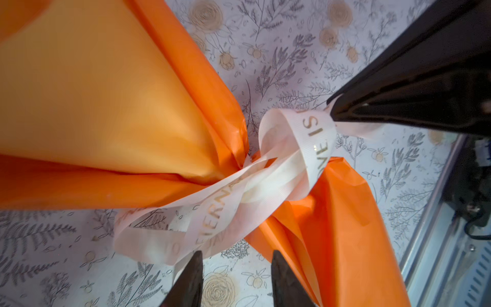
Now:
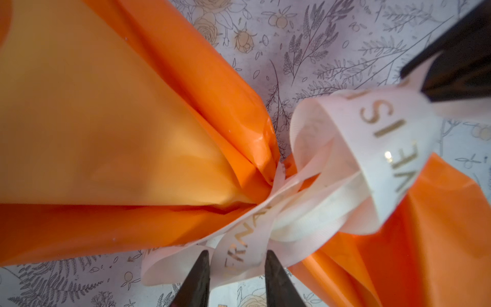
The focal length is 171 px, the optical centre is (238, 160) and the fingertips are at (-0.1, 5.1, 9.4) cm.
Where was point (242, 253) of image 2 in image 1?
[219, 210]
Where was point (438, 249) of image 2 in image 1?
[343, 219]
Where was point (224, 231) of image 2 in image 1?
[205, 196]
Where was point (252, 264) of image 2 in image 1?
[226, 220]
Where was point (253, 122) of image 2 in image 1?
[233, 119]
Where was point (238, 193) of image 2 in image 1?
[216, 170]
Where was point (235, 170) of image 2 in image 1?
[217, 150]
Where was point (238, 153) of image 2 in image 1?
[220, 140]
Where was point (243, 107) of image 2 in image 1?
[226, 107]
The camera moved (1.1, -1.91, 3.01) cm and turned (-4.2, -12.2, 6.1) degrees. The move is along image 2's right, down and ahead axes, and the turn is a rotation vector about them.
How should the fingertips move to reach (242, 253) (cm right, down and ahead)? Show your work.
Same point in image 1: (219, 210)
Lens distortion: small
With the camera's turn undone = (219, 210) rotated by (4.2, 12.2, -6.1) degrees = (260, 197)
Disparity in y = 197 - 253 = -56 px
Pixels from centre = 197 - 160 = 37 px
Depth = (focal length × move down - pixels from centre × move ahead) / disparity = (171 × (-1.91) - 37 × 3.01) / (-56) = (-326.61 - 111.37) / (-56) = -437.98 / (-56) = 7.8 cm
Right of the camera ≈ 0.2 cm
Down from the camera ≈ 3.9 cm
From the fingertips = (right, down, depth) - fingertips = (0.2, 3.9, 7.8) - (-0.1, 5.1, 9.4) = (0.3, -1.2, -1.6) cm
Is that point where the fingertips would close? maybe
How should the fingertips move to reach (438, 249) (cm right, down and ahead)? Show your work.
Same point in image 1: (343, 219)
Lens distortion: small
With the camera's turn undone = (343, 219) rotated by (4.2, 12.2, -6.1) degrees = (405, 199)
Disparity in y = 199 - 249 = -50 px
Pixels from centre = 199 - 160 = 39 px
Depth = (focal length × move down - pixels from centre × move ahead) / disparity = (171 × (-1.91) - 39 × 3.01) / (-50) = (-326.61 - 117.39) / (-50) = -444 / (-50) = 8.9 cm
Right of the camera ≈ 10.5 cm
Down from the camera ≈ 4.3 cm
From the fingertips = (right, down, depth) - fingertips = (10.5, 4.3, 8.9) - (-0.1, 5.1, 9.4) = (10.6, -0.8, -0.5) cm
Is that point where the fingertips would close? no
